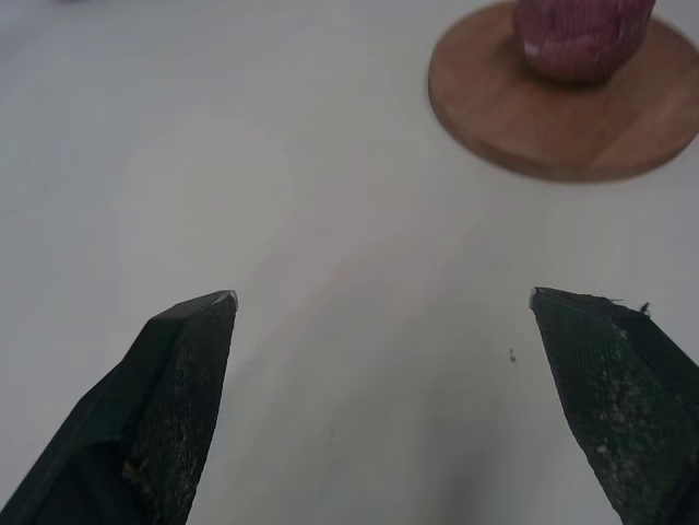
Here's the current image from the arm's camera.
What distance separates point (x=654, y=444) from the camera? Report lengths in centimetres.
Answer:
6.3 cm.
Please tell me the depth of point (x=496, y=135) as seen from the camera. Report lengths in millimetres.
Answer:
208 mm.
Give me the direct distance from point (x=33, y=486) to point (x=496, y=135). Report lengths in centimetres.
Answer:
21.1 cm.
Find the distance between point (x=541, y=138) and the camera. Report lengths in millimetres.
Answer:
204 mm.
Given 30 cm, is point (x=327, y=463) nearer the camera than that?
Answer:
Yes.
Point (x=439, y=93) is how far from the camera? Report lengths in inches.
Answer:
8.9 in.
